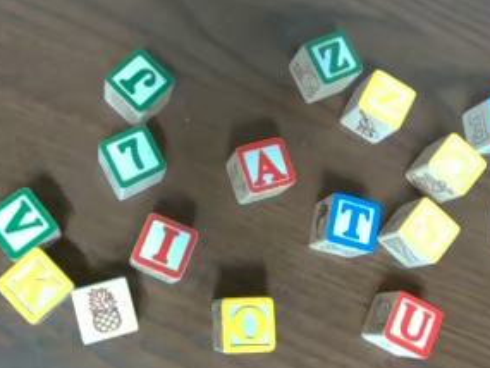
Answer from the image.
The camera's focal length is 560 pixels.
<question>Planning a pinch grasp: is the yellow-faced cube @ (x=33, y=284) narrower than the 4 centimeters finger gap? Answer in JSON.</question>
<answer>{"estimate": true}</answer>
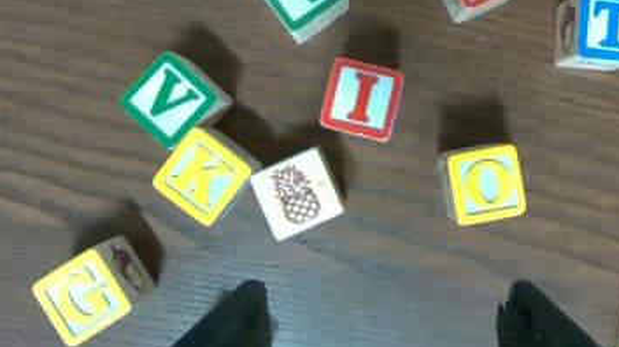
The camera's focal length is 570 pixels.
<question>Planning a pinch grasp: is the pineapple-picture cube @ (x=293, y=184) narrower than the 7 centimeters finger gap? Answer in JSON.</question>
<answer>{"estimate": true}</answer>
